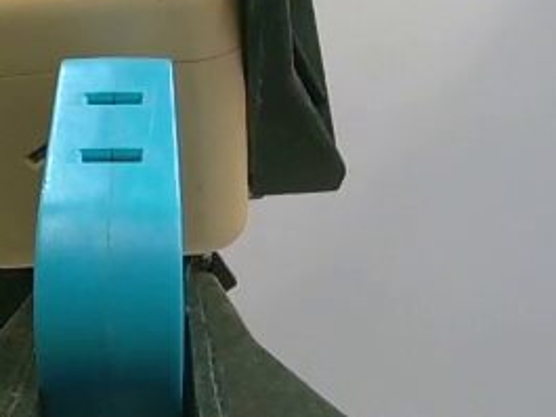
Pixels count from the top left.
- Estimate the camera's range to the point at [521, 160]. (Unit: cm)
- 76.0cm.
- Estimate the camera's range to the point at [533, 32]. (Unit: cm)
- 75.2cm.
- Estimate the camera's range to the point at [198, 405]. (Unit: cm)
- 8.6cm.
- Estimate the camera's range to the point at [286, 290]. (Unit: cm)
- 72.9cm.
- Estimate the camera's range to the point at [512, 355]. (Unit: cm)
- 77.6cm.
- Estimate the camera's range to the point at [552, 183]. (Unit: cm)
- 76.8cm.
